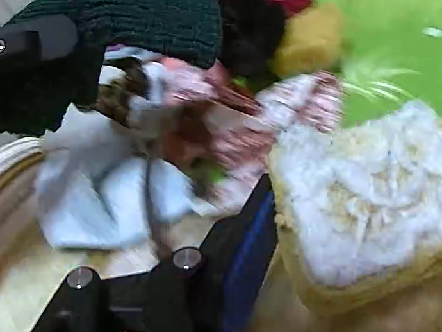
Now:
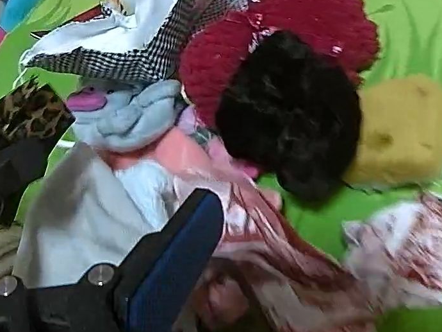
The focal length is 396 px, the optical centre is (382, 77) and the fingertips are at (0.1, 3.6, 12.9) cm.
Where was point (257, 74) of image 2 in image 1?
[224, 7]
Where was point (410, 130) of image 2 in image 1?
[313, 29]
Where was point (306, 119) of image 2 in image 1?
[251, 30]
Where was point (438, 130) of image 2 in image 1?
[334, 29]
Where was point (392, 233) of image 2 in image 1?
[294, 93]
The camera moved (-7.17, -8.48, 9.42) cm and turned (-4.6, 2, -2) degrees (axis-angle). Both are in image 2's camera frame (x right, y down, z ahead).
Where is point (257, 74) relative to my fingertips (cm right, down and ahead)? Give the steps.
Same point in image 1: (224, 7)
Lens distortion: too large to triangulate
Depth ≈ 19.3 cm
Right of the camera ≈ -6.3 cm
Down from the camera ≈ -0.1 cm
From the fingertips = (right, down, depth) − fingertips = (-6.3, -0.1, 19.3) − (0.1, 3.6, 12.9) = (-6.4, -3.7, 6.4) cm
Between the fingers? no
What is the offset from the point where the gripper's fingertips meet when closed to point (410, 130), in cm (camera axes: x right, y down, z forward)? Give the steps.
Same point in image 1: (313, 29)
Lens distortion: small
With the camera's turn undone = (313, 29) rotated by (4.6, -2, 2) degrees = (300, -7)
Disparity in y = -7 − 130 = -137 px
Pixels from centre = -7 − 77 = -84 px
Depth = (focal length × move down − pixels from centre × move ahead) / disparity = (396 × (-8.48) − (-84) × 9.42) / (-137) = (-3358.08 − (-791.28)) / (-137) = -2566.8 / (-137) = 18.7 cm
Right of the camera = (x − centre x) × depth / focal length = (410 − 382) × 18.7 / 396 = 1.3 cm
Down from the camera = (y − centre y) × depth / focal length = (130 − 77) × 18.7 / 396 = 2.5 cm
From the fingertips = (right, down, depth) − fingertips = (1.3, 2.5, 18.7) − (0.1, 3.6, 12.9) = (1.2, -1.1, 5.8) cm
Between the fingers? no
